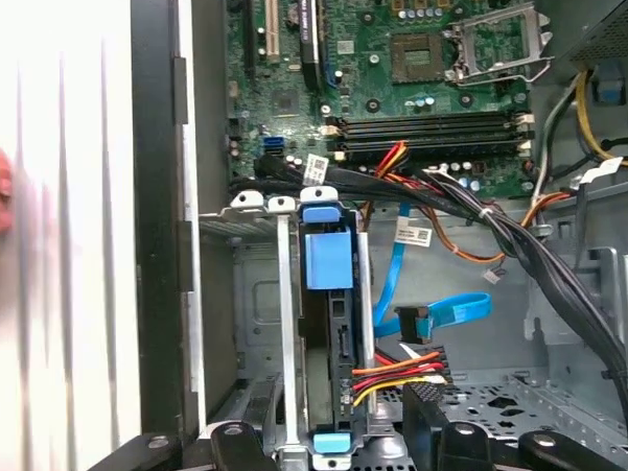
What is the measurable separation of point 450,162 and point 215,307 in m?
0.210

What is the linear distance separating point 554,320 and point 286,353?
197mm

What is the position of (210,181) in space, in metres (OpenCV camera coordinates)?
(-0.068, -0.036, 0.273)

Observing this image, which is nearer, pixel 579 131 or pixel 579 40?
pixel 579 40

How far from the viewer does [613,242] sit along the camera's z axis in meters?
0.238

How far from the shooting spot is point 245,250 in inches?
13.74

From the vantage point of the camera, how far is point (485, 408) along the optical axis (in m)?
0.279

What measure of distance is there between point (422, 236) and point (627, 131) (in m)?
0.205

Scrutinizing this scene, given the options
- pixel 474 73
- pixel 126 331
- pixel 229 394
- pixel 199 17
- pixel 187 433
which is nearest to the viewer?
pixel 187 433

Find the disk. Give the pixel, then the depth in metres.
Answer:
[332,330], 0.196 metres

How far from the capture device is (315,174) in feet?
0.868

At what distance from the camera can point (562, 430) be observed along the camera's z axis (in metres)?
0.237

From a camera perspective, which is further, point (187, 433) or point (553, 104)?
point (553, 104)

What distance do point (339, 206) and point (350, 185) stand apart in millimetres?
73

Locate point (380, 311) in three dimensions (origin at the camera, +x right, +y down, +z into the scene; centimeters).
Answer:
(4.5, 5.1, 27.8)

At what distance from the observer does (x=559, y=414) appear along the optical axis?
0.821 ft

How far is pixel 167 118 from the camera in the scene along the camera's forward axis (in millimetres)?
184

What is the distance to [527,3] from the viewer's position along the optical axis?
316 millimetres
